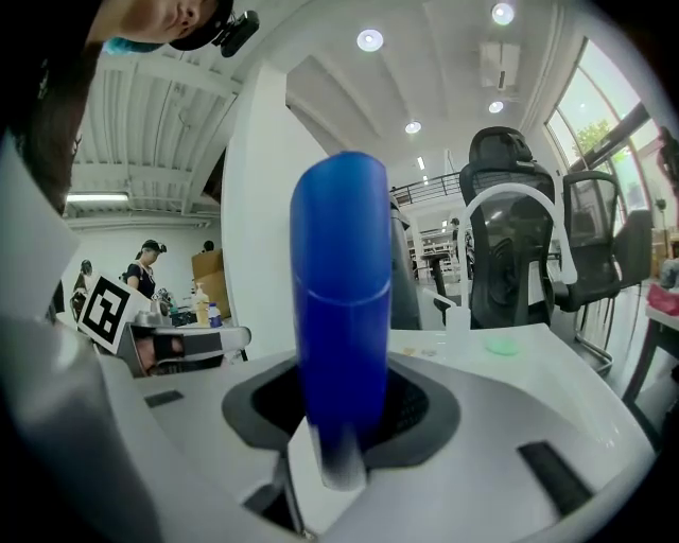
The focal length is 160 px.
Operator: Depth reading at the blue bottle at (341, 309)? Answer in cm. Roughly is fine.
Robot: 6
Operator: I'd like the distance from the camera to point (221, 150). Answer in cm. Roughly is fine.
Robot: 142
